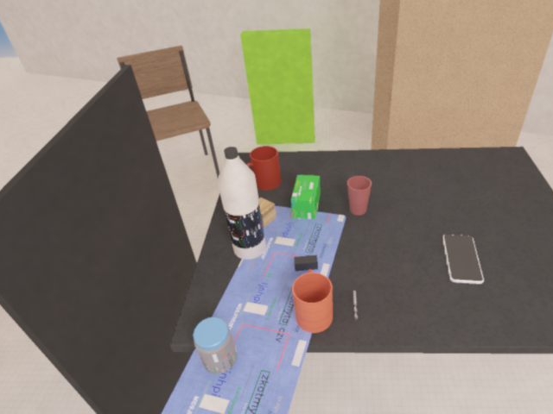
**Question:** Relative to the mug at pixel (313, 292), how far back does the cup at pixel (359, 196) sit?
**Answer:** About 18.7 cm further away.

**Question:** What is the range offset of the spot at pixel (265, 153) behind the phone at pixel (462, 259)?
**Answer:** 32.1 cm more distance.

**Question:** Determine whether the spot at pixel (212, 351) or the spot at pixel (268, 223) is closer to the camera.
**Answer:** Closer: the spot at pixel (212, 351)

**Question:** how far apart the spot at pixel (410, 23) and the cup at pixel (359, 196)
**Answer:** 84.1 cm

